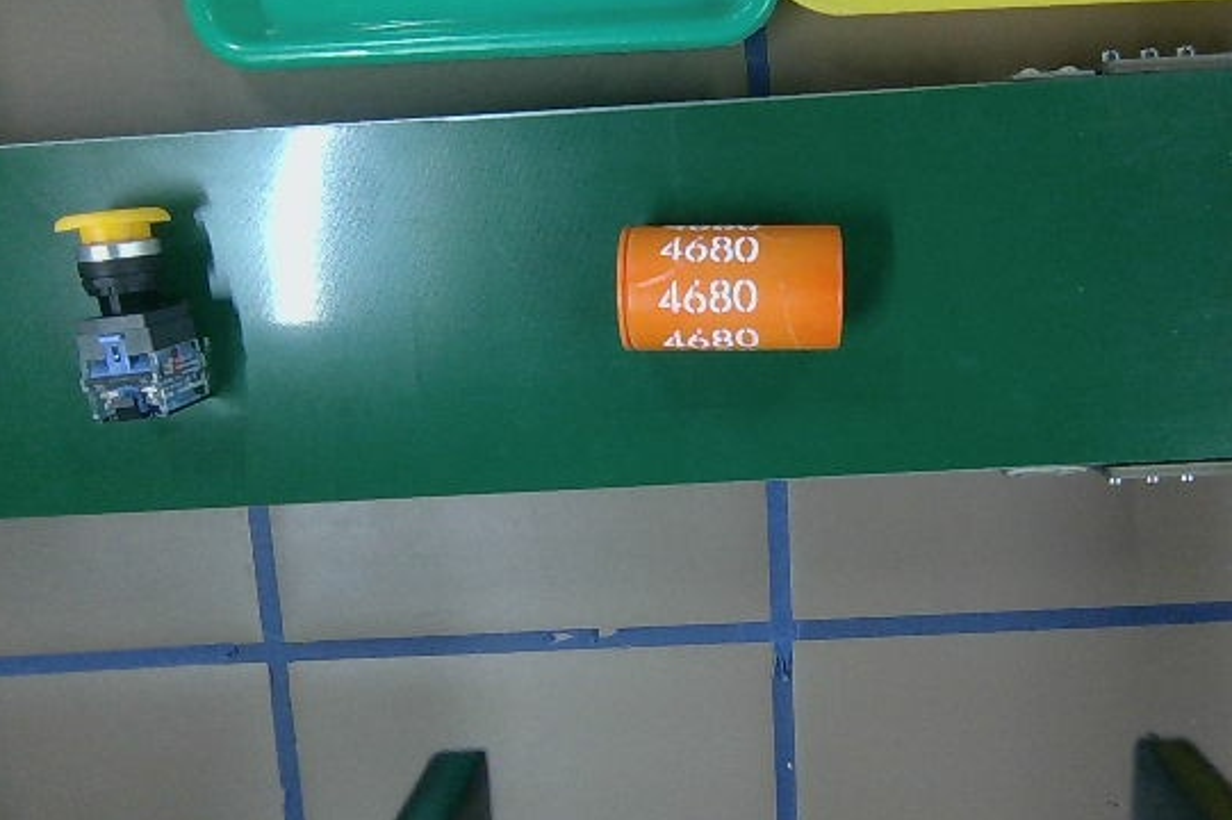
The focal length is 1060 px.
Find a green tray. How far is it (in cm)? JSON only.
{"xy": [1073, 251], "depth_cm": 40.9}
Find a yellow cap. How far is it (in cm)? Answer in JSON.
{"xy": [117, 226], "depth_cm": 40.0}
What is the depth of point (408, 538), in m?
0.504
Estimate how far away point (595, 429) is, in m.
0.423
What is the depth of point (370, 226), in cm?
41.5
